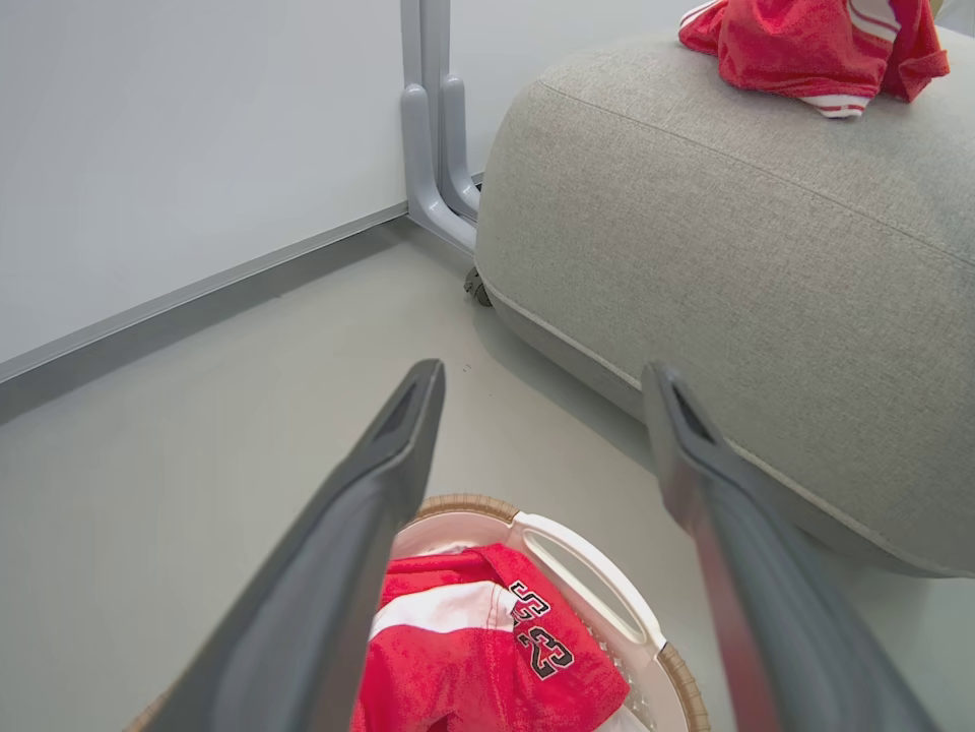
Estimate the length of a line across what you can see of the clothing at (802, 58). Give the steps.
True span ~ 16.1 cm
Opposite edges: (718, 58), (946, 58)
Apparent span = 946 - 718 = 228 px
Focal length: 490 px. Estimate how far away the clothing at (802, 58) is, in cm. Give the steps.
Distance = focal length * true span / apparent span = 490 * 16.1 / 228 = 34.6 cm
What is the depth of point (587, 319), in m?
0.494
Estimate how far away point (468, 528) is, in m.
0.367
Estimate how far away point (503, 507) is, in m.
0.354
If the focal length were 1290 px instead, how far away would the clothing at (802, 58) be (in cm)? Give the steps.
Distance = focal length * true span / apparent span = 1290 * 16.1 / 228 = 91.1 cm
